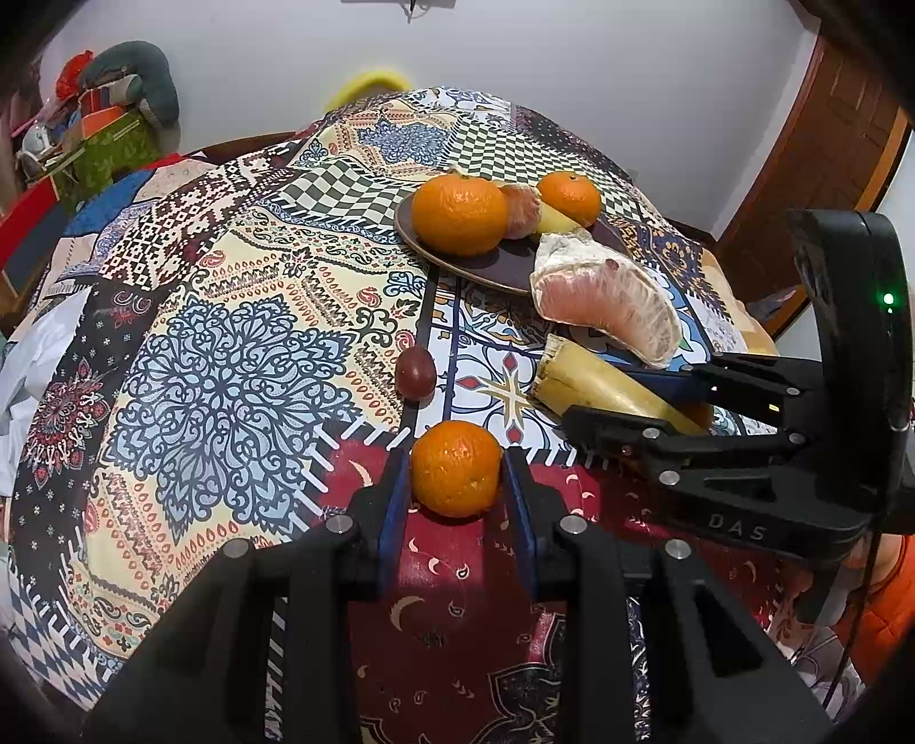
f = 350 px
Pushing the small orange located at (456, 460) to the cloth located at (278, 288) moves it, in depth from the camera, farther
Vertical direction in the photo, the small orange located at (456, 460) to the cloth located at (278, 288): up.
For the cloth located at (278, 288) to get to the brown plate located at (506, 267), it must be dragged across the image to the right.
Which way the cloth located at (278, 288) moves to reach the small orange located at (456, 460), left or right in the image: right.
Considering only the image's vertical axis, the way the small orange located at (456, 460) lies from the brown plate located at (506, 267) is down.
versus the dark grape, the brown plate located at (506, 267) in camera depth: farther
